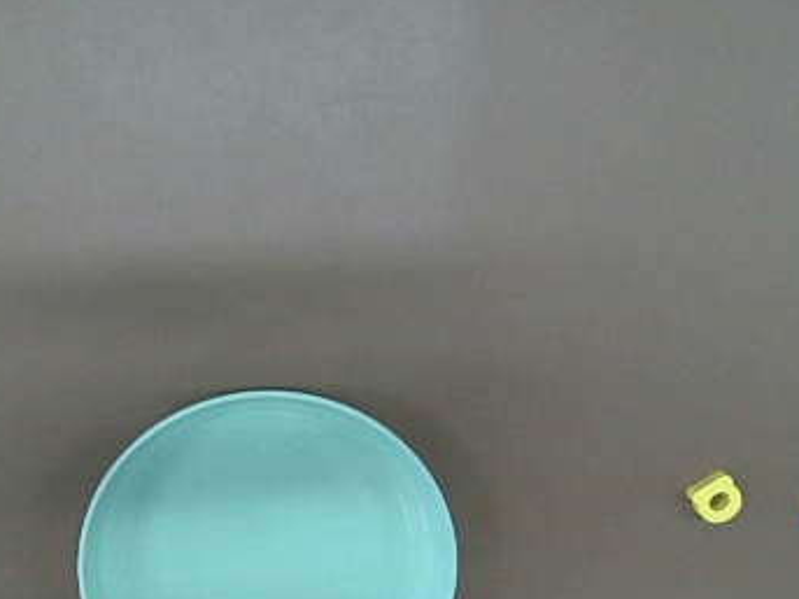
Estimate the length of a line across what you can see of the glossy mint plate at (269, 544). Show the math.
Physical size ≈ 19.7 cm
Edge pixels: (80, 565), (455, 565)
Size in pixels = 455 − 80 = 375 px
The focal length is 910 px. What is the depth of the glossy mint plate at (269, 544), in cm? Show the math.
Depth = focal length × physical size ÷ size in pixels = 910 × 19.7 ÷ 375 = 47.8 cm
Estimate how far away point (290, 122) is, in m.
0.447
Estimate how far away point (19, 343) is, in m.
0.467
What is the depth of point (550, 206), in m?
0.459
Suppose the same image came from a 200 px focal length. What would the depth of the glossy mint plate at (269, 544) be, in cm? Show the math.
Depth = focal length × physical size ÷ size in pixels = 200 × 19.7 ÷ 375 = 10.5 cm
